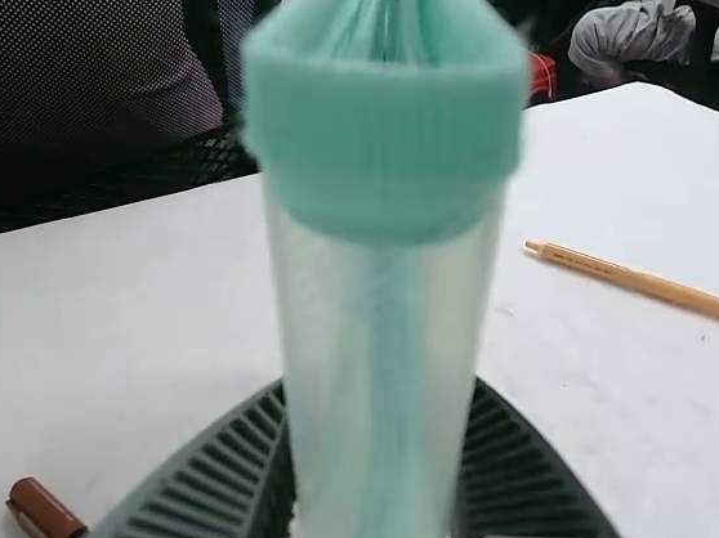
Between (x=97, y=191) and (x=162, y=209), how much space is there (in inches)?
10.38

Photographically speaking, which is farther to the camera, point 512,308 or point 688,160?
point 688,160

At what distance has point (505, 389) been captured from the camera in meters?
0.30

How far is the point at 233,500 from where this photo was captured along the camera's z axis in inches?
3.57

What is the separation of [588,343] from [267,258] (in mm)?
202

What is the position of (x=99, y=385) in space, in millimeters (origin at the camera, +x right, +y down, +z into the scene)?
(-131, 59, 293)

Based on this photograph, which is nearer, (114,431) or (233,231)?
(114,431)

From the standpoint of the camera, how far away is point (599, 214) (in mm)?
445

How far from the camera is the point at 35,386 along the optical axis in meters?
0.29

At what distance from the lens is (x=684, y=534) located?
0.24 metres

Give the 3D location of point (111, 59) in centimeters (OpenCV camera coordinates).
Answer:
(-24.9, -21.0, 58.4)

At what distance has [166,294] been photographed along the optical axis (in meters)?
0.35

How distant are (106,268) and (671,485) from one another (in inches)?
13.17

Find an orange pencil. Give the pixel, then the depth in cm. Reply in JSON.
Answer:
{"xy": [643, 283], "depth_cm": 36.3}

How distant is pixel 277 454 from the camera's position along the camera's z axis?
0.335 feet

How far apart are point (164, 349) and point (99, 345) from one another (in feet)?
0.12

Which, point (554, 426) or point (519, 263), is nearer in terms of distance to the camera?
point (554, 426)

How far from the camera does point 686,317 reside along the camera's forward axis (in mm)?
348
